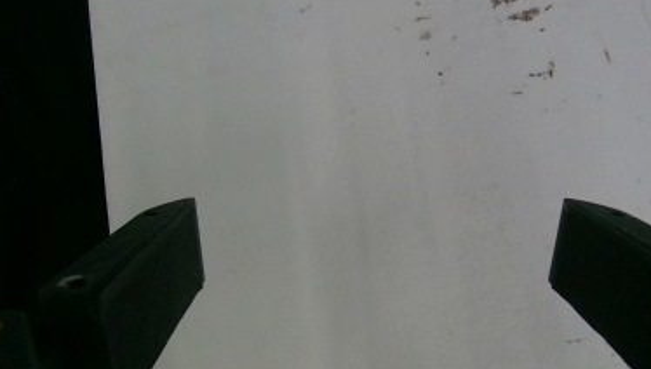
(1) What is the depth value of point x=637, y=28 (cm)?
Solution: 19 centimetres.
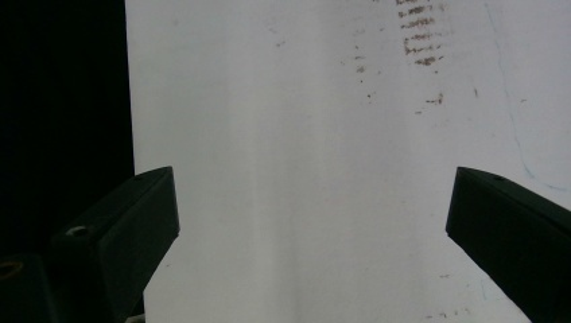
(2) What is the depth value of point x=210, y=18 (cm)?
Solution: 24 centimetres.
